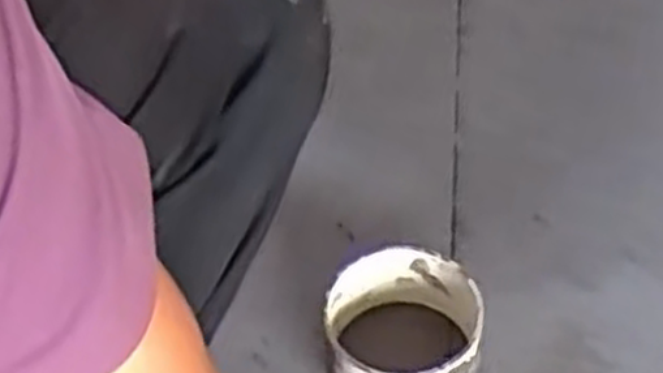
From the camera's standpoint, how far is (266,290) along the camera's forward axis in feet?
2.637

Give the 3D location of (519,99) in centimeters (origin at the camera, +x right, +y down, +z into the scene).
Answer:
(19.1, -8.8, 101.5)

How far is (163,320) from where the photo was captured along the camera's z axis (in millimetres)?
341

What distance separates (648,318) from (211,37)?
51.9 cm

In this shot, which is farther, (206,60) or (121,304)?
(206,60)

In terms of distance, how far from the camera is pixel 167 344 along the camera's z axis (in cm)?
34.2

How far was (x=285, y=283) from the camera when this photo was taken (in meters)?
0.810

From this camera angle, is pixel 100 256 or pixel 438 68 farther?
pixel 438 68

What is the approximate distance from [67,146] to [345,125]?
588 mm

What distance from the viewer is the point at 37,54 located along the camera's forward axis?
0.980ft

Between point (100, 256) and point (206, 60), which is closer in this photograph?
point (100, 256)

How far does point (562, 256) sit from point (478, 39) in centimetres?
33.6

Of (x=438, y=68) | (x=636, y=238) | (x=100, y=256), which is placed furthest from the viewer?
(x=438, y=68)

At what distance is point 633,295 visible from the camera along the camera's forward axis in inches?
30.64

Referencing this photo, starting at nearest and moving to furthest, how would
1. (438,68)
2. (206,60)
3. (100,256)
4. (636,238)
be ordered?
1. (100,256)
2. (206,60)
3. (636,238)
4. (438,68)

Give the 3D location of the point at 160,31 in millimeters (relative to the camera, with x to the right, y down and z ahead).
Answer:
(-59, -54, 360)

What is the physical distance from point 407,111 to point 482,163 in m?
0.086

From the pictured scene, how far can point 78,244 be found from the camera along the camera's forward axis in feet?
1.029

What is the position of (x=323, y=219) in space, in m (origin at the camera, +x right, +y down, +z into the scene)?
(-0.005, 0.027, 0.837)

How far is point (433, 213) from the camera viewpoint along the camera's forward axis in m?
0.841

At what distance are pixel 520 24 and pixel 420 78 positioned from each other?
19.0cm

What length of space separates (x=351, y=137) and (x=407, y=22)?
0.668ft

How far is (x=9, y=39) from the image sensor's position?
285 millimetres
